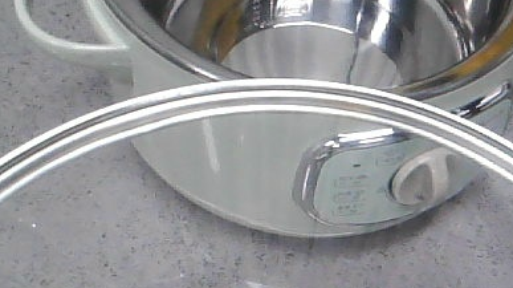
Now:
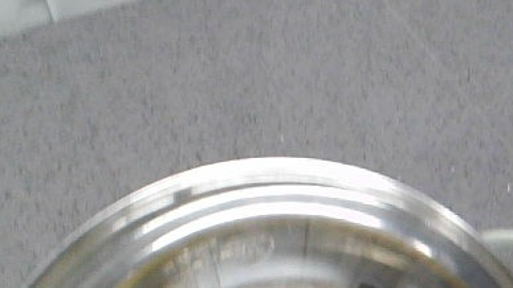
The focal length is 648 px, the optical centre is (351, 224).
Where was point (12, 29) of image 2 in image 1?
out of view
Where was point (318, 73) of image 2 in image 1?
out of view
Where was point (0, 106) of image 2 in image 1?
out of view
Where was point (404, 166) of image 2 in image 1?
out of view
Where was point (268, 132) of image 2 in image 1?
out of view
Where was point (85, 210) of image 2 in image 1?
out of view
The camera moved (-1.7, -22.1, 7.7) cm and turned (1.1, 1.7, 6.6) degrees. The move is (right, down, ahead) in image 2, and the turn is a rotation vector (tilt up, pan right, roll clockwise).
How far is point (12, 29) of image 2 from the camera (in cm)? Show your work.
In image 1: out of view, so can't triangulate
Depth ≈ 55.9 cm
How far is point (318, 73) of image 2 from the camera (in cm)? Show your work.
In image 1: out of view, so can't triangulate
Depth ≈ 55.6 cm
